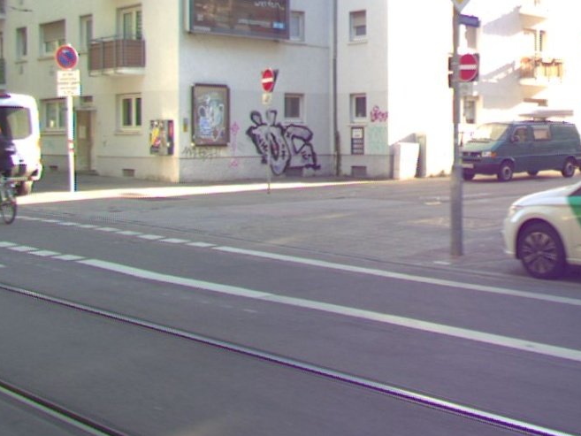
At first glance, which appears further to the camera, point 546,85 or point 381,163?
point 546,85

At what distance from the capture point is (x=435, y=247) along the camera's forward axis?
40.5ft

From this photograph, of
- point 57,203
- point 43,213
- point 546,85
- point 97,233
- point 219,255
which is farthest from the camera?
point 546,85

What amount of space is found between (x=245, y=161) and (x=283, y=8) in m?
5.01

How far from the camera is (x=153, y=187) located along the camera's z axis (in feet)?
89.2

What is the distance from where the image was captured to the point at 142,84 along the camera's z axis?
28.9 meters

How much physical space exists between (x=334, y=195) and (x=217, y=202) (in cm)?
327

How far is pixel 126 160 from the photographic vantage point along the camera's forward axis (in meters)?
30.0

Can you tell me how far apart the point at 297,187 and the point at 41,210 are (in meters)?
8.58

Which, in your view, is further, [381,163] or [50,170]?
[50,170]

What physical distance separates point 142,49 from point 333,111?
6.57m

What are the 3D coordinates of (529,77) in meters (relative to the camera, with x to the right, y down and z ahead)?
(9.02, -5.14, 32.32)

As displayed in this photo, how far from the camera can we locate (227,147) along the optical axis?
28427 millimetres

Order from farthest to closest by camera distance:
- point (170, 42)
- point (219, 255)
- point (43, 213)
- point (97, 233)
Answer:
point (170, 42) → point (43, 213) → point (97, 233) → point (219, 255)

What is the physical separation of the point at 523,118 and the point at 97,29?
48.2 ft

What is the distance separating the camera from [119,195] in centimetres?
2465

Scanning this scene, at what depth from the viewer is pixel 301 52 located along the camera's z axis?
30.1m

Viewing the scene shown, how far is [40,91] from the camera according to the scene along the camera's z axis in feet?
114

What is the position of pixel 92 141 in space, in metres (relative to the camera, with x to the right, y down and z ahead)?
(-6.73, -2.64, 32.66)

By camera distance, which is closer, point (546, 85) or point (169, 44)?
point (169, 44)

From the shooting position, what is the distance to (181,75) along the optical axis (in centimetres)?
2742

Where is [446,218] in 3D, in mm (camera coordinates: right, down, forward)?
(2845, 14, 16003)

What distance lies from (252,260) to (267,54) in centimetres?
1861
